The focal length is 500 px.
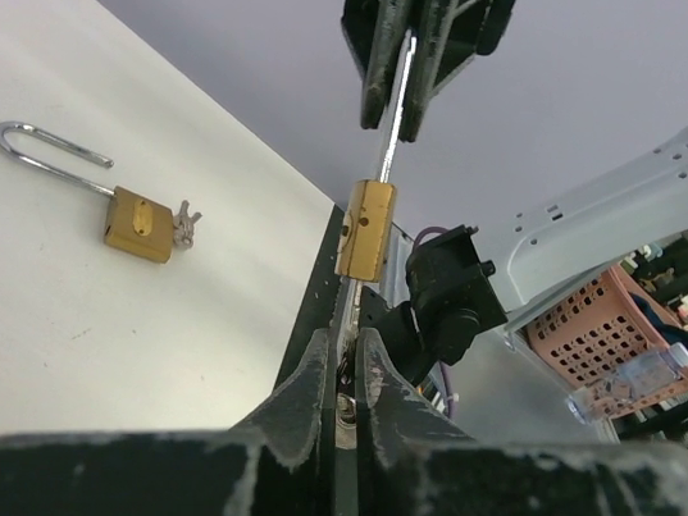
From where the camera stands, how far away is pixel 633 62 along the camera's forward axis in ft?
1.95

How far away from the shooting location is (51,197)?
0.35 metres

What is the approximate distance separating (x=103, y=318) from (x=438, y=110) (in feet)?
1.62

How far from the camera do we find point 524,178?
2.260 feet

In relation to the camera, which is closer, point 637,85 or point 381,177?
point 381,177

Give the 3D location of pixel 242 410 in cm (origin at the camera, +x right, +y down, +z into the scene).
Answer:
(-7.0, 10.5, 34.2)

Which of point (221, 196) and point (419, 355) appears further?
point (221, 196)

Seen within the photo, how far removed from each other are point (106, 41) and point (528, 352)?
0.71 metres

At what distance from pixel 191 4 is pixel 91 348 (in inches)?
19.55

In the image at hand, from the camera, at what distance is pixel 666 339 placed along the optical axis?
29.21 inches

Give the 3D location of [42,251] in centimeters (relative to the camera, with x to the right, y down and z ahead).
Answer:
(-18.9, -0.4, 31.6)

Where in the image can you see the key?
[345, 403]

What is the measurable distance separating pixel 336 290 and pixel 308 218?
3.96 inches

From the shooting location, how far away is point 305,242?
0.55 m

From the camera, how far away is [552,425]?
26.59 inches

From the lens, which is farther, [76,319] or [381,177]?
[76,319]

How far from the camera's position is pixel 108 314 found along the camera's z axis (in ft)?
1.05

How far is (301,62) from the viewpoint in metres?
0.65
